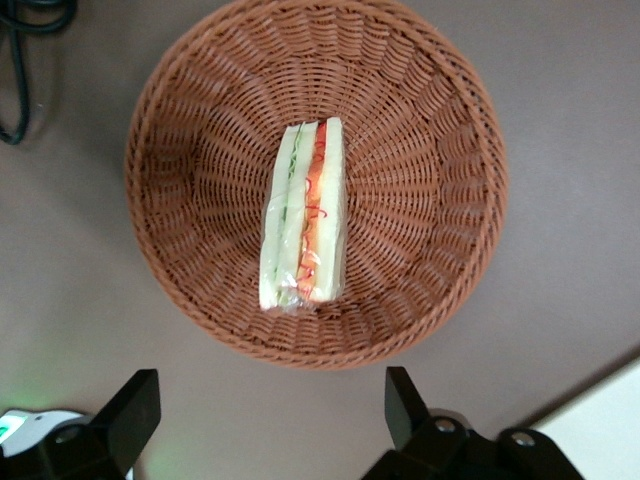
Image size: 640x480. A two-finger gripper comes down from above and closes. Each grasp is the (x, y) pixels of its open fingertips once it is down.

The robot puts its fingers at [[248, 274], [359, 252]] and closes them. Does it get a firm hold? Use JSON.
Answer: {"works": true}

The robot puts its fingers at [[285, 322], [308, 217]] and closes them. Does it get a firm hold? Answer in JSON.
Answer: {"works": false, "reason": "slips"}

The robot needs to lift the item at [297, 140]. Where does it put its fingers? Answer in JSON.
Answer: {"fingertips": [[250, 249], [351, 234]]}

